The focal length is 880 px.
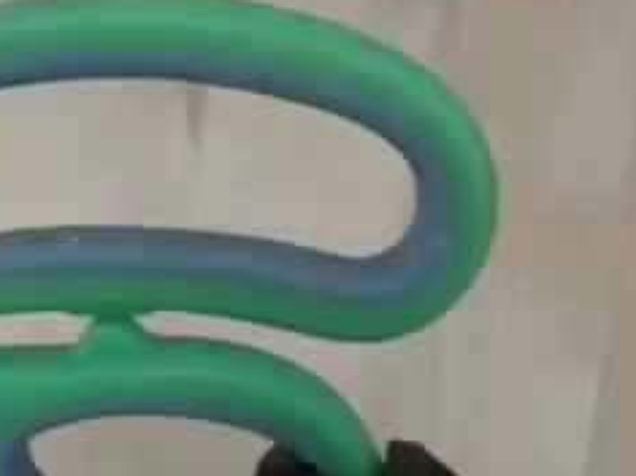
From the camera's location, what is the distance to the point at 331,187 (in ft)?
0.640

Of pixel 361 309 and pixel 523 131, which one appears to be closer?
pixel 361 309

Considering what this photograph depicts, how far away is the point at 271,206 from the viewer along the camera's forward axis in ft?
0.634

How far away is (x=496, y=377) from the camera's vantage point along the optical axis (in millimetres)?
188

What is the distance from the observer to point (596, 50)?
8.15 inches

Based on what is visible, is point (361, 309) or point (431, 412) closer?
point (361, 309)

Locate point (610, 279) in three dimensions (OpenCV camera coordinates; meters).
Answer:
(0.062, 0.010, 0.195)

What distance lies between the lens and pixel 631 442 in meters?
0.187

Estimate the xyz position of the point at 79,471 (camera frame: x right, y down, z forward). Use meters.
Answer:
(-0.050, 0.049, 0.177)

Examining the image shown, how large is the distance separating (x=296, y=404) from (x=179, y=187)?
0.367 feet

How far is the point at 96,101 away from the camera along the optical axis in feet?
0.646

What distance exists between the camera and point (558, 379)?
0.189 m

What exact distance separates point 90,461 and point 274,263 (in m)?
0.109

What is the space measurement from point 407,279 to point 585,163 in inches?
4.87

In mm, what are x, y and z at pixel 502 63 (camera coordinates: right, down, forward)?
(40, -38, 205)

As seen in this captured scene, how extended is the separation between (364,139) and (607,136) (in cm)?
5.4

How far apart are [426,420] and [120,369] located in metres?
0.109

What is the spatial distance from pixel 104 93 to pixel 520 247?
98 mm

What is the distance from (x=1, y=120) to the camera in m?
0.194

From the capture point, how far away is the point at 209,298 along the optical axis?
0.290 ft

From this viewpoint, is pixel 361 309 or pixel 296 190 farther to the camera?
pixel 296 190
